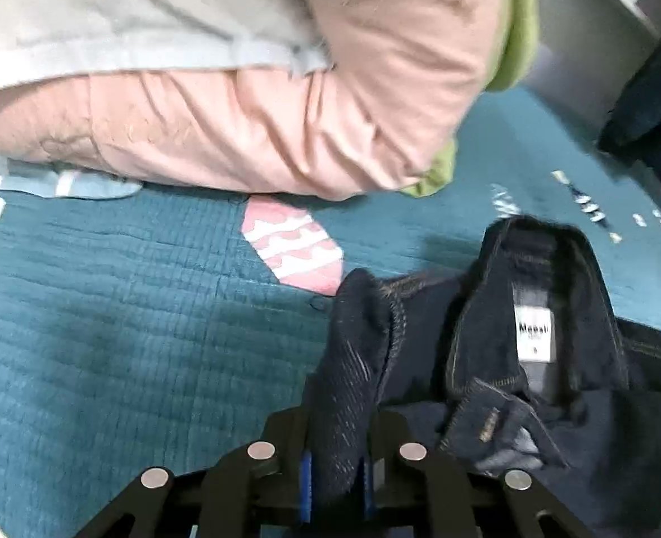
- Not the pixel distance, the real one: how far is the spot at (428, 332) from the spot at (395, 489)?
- Roughly 15.8 centimetres.
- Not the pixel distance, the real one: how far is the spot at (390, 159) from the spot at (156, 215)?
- Roughly 19.4 centimetres.
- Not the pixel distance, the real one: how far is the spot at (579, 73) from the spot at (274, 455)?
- Roughly 111.8 centimetres.
